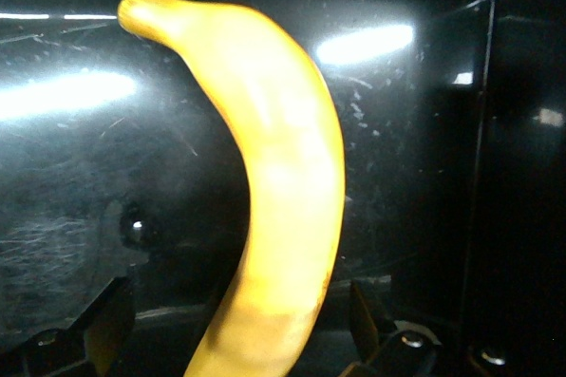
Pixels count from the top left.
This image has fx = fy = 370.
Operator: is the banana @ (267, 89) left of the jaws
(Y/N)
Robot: N
